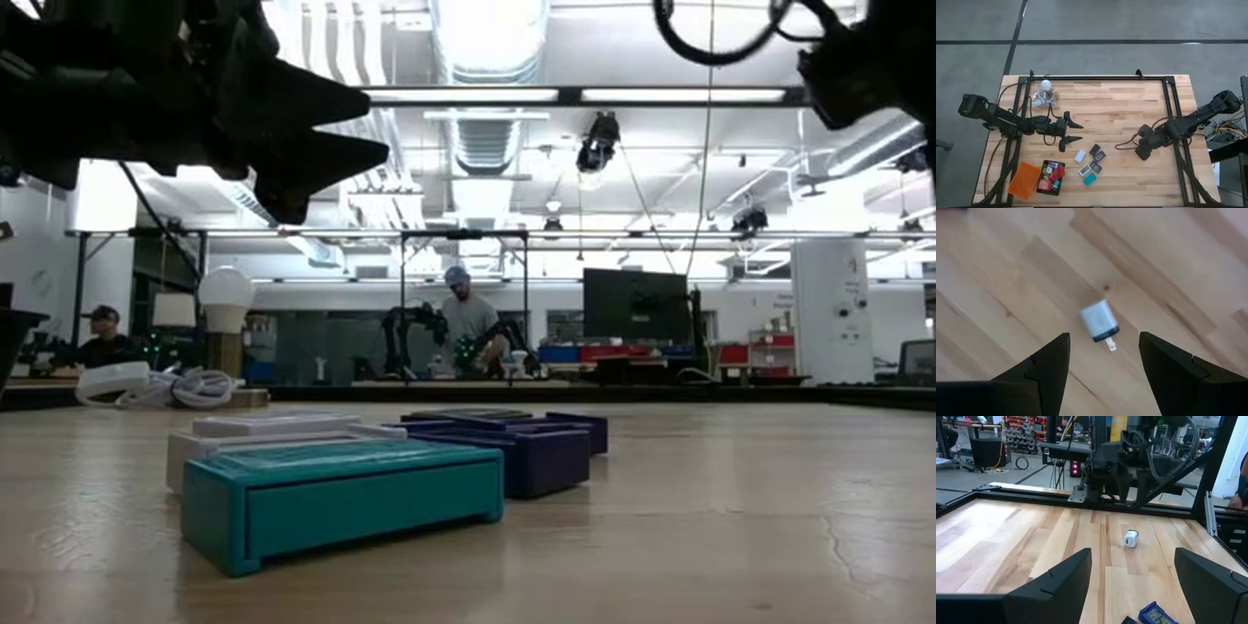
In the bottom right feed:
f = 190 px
Q1. Distance the end effector must still advance to draw level with the plug @ 1130,538?
A1. I'd say 29.9 centimetres.

